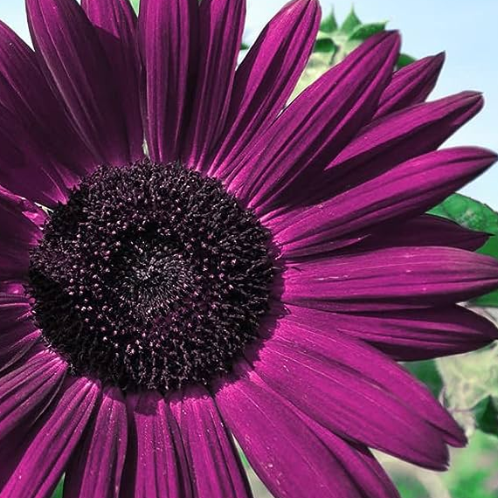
width of the flower disk florets?
Around 0.053m.

distance from camera to the flower disk florets?
Around 0.332m.

